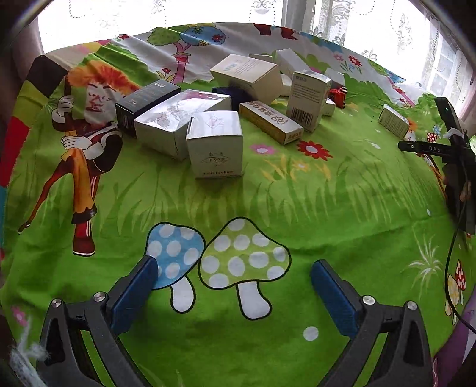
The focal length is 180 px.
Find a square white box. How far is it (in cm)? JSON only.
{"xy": [215, 144], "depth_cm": 12.5}
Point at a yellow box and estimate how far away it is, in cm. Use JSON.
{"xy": [271, 122], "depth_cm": 17.9}
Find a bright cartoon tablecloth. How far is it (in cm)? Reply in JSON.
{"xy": [268, 202], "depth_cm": 13.8}
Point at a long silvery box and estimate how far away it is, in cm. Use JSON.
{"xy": [178, 122], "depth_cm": 14.5}
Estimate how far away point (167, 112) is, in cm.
15.7
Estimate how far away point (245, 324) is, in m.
0.088
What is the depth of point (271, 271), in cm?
10.7
